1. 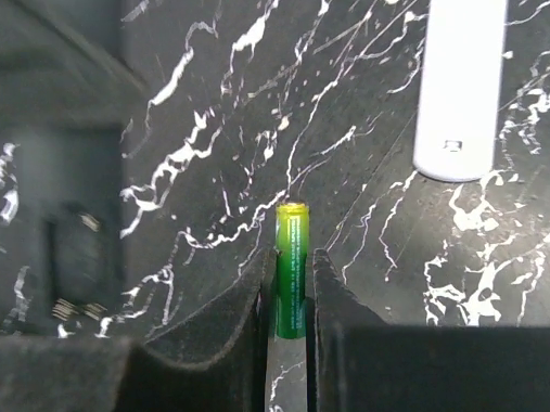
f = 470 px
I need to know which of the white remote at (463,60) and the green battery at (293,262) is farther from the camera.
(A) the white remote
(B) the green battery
A
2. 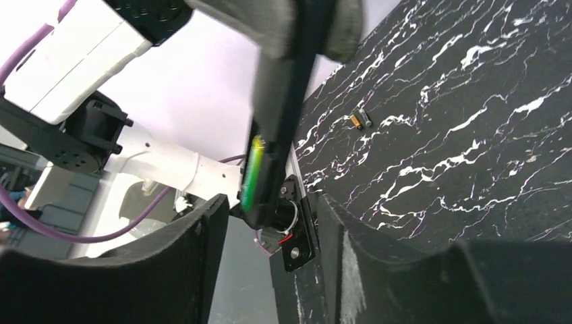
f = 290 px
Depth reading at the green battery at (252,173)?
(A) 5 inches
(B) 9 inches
A
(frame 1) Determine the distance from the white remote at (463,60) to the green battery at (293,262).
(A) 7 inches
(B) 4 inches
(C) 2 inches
A
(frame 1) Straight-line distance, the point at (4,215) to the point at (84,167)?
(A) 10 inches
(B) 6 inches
A
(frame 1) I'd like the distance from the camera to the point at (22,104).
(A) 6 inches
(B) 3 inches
A
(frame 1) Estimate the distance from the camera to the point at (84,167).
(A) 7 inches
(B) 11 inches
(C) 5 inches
A
